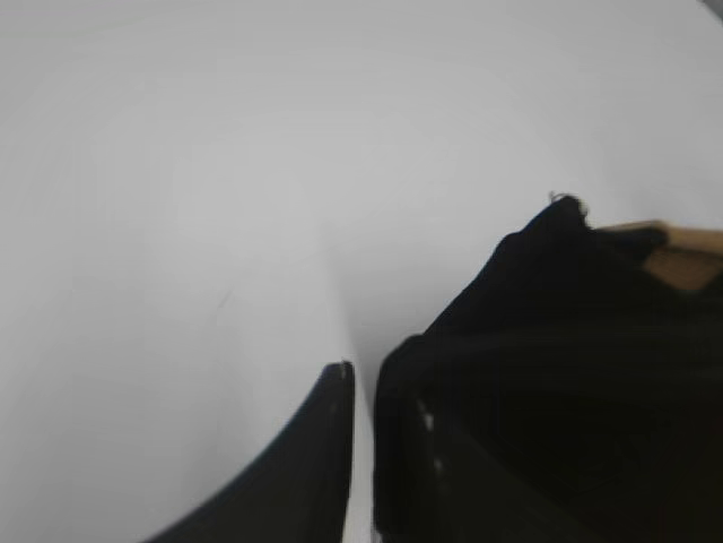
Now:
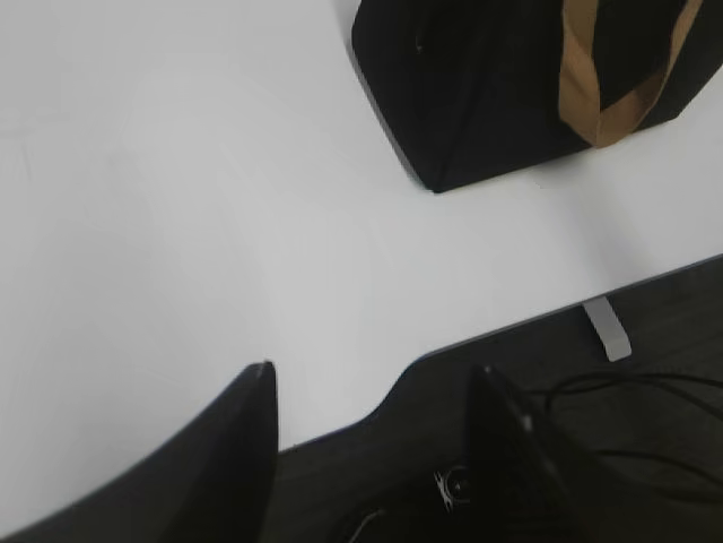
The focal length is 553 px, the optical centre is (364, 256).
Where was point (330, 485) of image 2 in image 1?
out of view
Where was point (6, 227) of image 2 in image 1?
out of view
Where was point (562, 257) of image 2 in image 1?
out of view
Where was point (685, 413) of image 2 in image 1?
out of view
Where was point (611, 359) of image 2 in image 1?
out of view
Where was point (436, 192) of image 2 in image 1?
out of view
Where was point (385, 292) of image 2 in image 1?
out of view
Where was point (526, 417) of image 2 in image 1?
on the gripper
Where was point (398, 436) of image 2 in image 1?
out of view
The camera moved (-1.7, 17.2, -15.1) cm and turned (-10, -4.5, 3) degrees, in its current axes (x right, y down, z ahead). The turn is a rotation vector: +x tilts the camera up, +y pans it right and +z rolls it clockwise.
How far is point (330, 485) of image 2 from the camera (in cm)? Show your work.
Same point in image 1: out of view, so can't triangulate
Estimated depth ≈ 102.1 cm
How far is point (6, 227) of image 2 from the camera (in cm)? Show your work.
Same point in image 1: out of view, so can't triangulate
Estimated depth ≈ 35.6 cm
